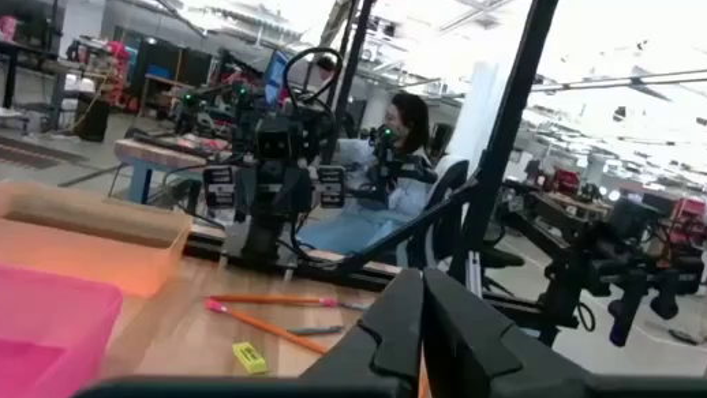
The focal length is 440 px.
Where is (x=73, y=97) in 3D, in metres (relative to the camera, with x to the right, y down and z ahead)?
(-2.900, -1.052, 4.836)

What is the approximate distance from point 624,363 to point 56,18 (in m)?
6.012

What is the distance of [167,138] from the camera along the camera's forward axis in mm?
1998

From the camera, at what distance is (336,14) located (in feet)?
13.795

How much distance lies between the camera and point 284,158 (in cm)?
64.0

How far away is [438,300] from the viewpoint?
85 millimetres

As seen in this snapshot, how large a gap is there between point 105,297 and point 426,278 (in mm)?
422

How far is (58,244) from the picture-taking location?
53.7 cm

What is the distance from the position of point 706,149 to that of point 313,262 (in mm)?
5079

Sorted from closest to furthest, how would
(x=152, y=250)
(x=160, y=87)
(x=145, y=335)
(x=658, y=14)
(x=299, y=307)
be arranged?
(x=145, y=335) → (x=152, y=250) → (x=299, y=307) → (x=658, y=14) → (x=160, y=87)

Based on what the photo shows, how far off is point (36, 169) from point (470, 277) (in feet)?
13.587

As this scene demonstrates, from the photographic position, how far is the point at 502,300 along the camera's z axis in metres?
0.854

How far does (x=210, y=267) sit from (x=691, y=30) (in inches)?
179.99

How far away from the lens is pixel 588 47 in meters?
4.487

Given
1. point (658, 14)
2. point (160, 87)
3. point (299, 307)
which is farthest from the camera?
point (160, 87)

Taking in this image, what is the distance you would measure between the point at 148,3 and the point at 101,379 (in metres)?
5.175

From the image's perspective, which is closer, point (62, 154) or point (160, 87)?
point (62, 154)

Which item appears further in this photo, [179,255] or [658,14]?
[658,14]

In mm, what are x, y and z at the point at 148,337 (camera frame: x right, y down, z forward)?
(-216, 147, 479)

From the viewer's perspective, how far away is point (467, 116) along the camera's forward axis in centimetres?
312.8

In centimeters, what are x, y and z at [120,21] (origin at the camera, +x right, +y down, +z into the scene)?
(-237.4, -182.5, 476.5)

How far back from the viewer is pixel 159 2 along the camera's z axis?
467.4cm

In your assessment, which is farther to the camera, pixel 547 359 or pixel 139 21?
pixel 139 21
